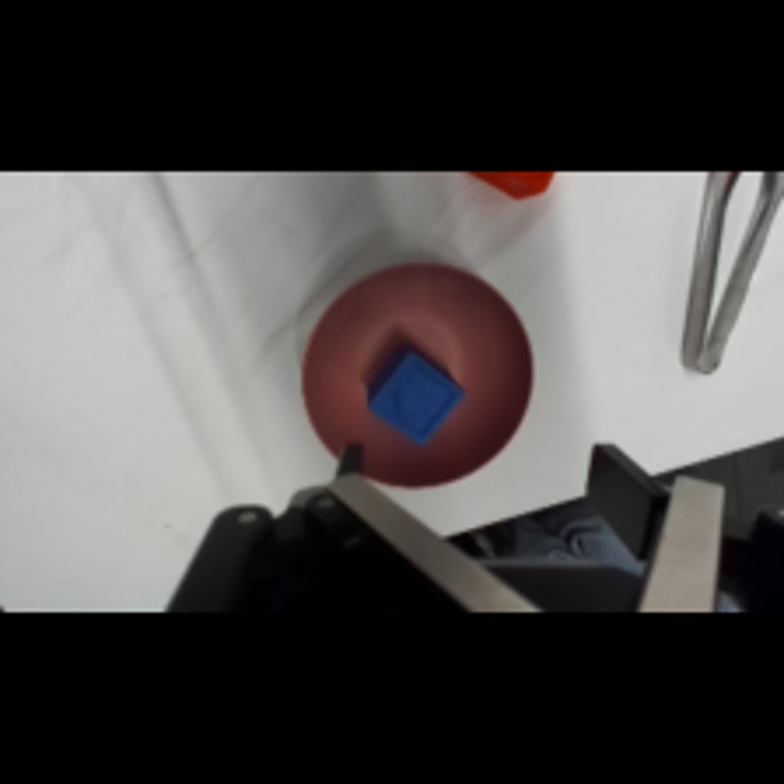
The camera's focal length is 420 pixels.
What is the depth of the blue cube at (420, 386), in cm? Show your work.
Physical size ~ 6.1 cm
Edges: (390, 426), (437, 365)
Apparent size = sqrt((437 - 390)**2 + (426 - 365)**2) = 77 px
Distance from the camera = focal length * physical size / apparent size = 420 * 6.1 / 77 = 33.3 cm
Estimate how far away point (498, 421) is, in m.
0.350
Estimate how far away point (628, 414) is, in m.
0.402
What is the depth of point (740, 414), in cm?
40.9
